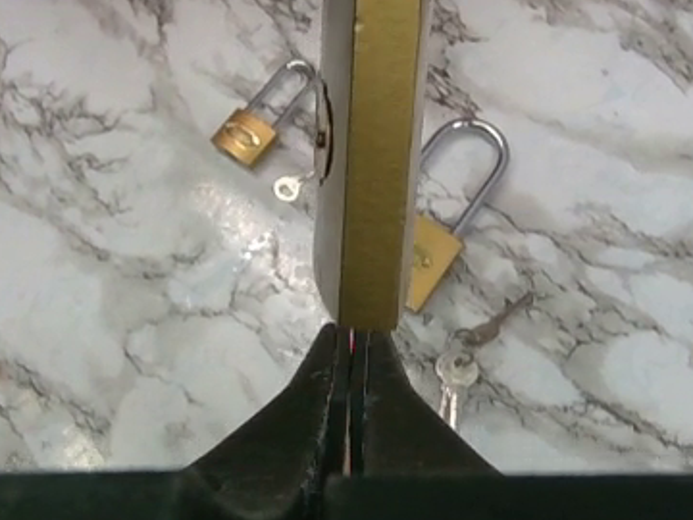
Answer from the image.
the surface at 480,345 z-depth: 15.3 inches.
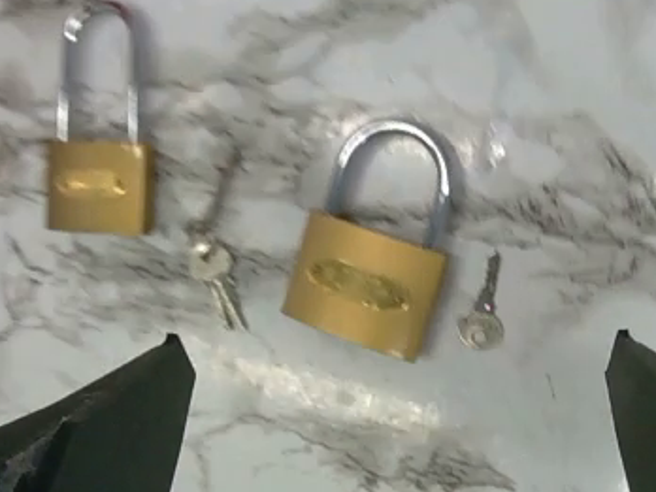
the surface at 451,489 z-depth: 13.0 inches.
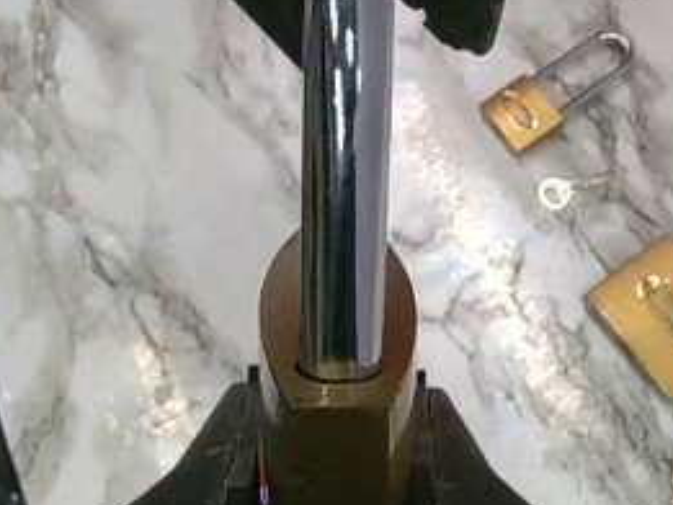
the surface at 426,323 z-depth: 17.4 inches.
